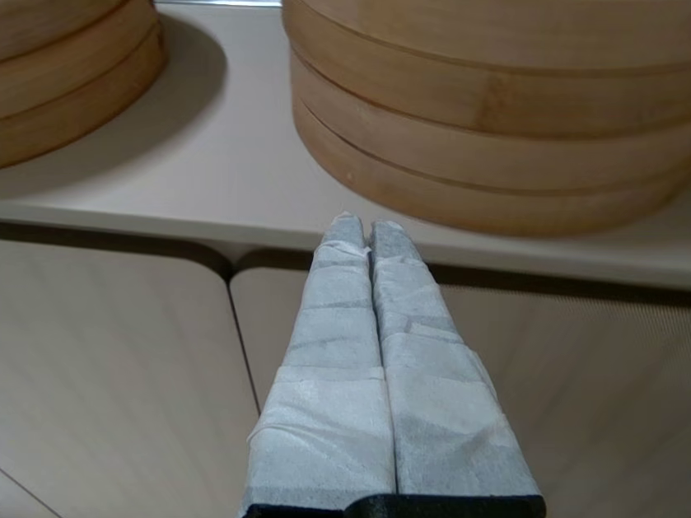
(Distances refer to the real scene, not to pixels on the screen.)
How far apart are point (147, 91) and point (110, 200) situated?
4.23 inches

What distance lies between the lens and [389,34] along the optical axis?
215 mm

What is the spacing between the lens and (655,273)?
0.872ft

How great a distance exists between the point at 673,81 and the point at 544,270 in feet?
0.317

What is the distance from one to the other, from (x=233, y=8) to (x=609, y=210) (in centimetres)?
32.6

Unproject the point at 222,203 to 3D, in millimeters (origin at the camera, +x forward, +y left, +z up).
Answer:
(273, 64, 29)

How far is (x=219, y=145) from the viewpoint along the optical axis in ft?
1.008

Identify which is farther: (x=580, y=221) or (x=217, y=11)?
(x=217, y=11)

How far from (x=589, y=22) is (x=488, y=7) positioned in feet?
0.119

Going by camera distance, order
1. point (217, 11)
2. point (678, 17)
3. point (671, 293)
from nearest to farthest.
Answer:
point (678, 17) < point (671, 293) < point (217, 11)

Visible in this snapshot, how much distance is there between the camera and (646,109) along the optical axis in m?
0.226

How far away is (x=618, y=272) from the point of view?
266 mm

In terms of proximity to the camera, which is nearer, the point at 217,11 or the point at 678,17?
the point at 678,17

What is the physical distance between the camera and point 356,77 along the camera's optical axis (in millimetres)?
237

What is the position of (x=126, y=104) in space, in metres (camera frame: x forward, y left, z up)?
(0.333, 0.140, 0.099)

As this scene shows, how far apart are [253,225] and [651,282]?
0.652ft

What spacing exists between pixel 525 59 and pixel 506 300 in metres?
0.128

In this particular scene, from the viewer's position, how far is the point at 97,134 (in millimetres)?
315

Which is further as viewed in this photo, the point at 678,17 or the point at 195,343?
the point at 195,343

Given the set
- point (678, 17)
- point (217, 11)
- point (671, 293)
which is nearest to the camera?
point (678, 17)

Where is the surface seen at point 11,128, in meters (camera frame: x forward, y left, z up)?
(0.281, 0.183, 0.071)

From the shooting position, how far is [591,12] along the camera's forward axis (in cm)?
19.2
